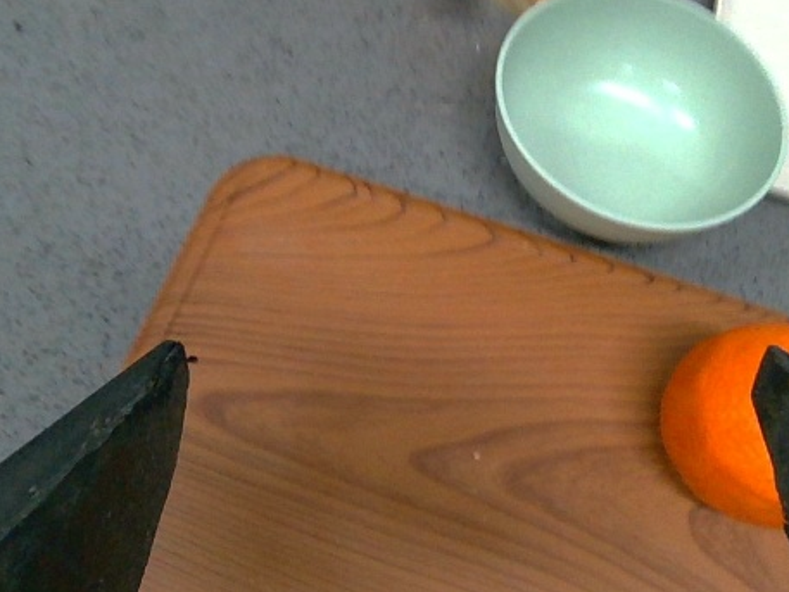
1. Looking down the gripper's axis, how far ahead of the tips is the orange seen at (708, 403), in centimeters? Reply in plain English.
That'd be 10.8 centimetres.
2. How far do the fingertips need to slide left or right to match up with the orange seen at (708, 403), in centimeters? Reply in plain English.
10.2 centimetres right to line up with the orange seen at (708, 403).
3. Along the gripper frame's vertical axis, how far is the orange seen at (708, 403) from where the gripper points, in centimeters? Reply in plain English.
You need 10.8 centimetres down.
